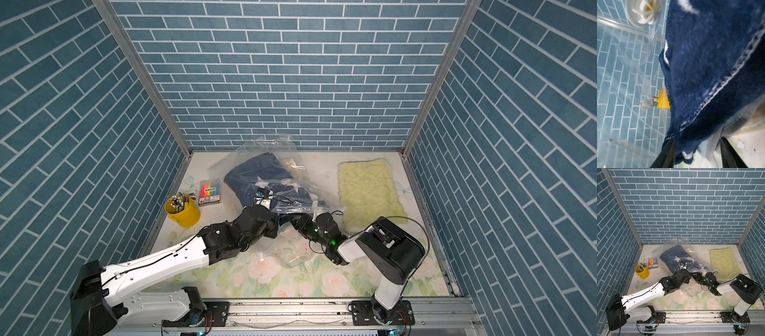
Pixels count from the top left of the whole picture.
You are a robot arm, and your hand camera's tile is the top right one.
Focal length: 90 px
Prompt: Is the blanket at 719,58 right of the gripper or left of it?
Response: right

